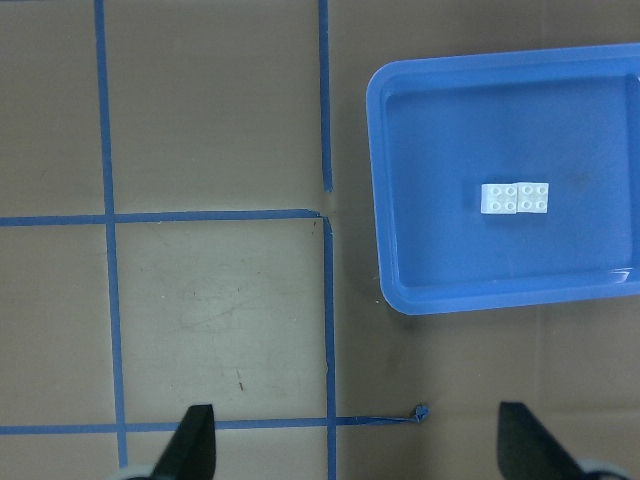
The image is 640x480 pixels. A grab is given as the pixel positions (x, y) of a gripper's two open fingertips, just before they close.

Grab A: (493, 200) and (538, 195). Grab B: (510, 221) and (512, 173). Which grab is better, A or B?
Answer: B

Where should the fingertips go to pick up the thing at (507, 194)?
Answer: [[510, 221], [511, 174]]

